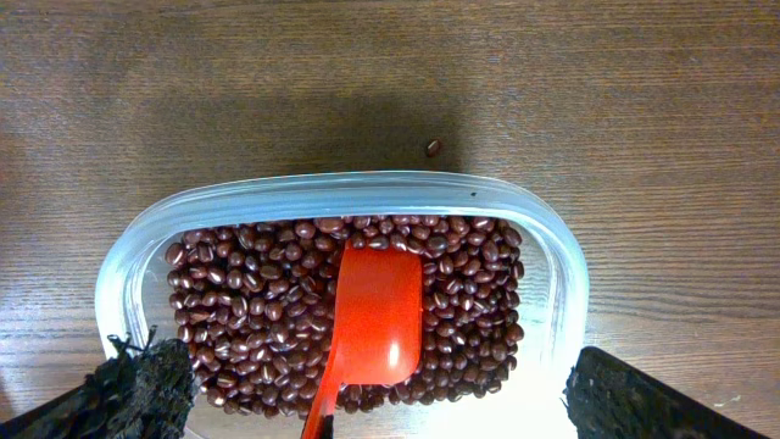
Question: For the bowl located at (516, 412) to end up at the red plastic scoop located at (378, 321), does it shift right or left?
A: right
B: left
Answer: B

Question: Tell me: is the red plastic scoop located at (378, 321) closer to or farther from the camera than the bowl located at (516, 412)?
A: closer
B: farther
Answer: A

